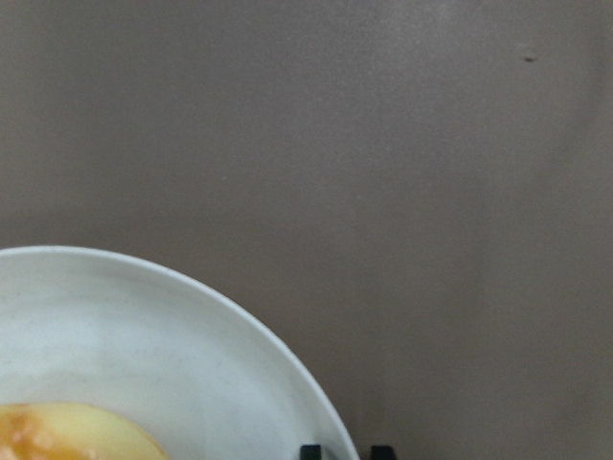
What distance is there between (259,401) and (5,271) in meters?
0.10

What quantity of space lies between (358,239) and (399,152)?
3.6cm

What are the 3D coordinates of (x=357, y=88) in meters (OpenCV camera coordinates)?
(0.019, -0.053, 0.167)

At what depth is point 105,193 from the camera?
17.0cm

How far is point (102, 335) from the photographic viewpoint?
0.529 feet

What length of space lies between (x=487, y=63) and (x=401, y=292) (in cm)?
9.1

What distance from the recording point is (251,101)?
0.550 feet

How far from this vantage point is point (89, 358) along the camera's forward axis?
163 mm

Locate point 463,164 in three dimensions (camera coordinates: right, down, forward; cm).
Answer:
(5.8, -2.4, 16.6)

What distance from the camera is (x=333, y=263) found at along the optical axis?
0.17 meters

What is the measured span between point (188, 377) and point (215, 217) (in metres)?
0.06

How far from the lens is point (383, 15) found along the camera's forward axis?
166 mm

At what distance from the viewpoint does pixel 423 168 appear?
16.6 cm

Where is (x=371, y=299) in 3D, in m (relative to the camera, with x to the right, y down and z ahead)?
(0.024, 0.027, 0.167)

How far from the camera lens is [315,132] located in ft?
0.55

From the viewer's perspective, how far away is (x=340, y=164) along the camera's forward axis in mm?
167

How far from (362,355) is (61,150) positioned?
0.456 ft

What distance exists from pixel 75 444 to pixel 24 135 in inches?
4.57
